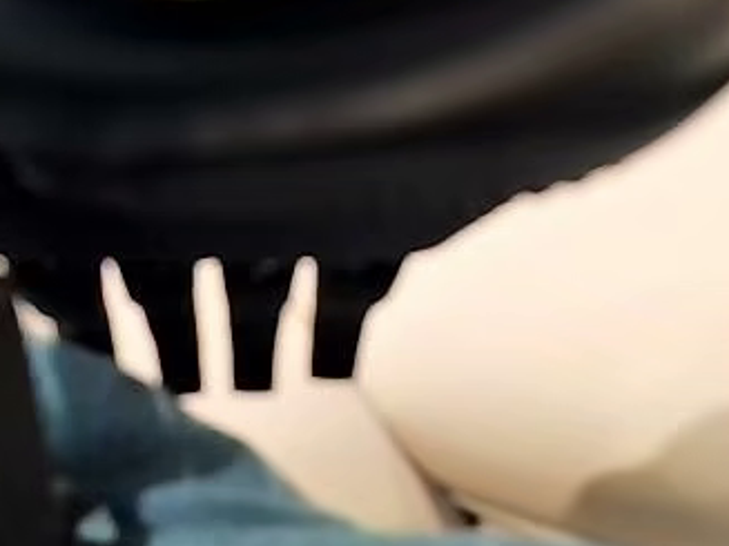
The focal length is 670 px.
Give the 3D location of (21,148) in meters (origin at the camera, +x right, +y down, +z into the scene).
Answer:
(-0.030, -0.011, 0.057)

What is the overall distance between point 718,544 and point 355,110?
0.562 feet

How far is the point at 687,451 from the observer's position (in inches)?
7.26

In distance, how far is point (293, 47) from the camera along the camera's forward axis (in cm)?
5.6

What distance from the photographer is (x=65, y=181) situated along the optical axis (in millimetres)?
62

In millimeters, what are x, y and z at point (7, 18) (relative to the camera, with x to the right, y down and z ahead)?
(-26, -19, 50)

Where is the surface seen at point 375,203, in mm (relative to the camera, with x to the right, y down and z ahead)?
(1, -7, 72)

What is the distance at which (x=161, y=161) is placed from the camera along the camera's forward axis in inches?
2.41

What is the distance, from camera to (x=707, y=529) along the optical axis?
0.589 ft

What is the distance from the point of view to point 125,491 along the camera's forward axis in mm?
101

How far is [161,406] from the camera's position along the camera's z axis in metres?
0.111

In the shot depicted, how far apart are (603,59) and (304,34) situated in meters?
0.025

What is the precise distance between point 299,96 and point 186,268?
0.133 feet

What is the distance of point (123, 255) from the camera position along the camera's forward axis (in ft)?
0.244

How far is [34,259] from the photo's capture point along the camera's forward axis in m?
0.071

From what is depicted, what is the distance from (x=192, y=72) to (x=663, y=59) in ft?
0.129
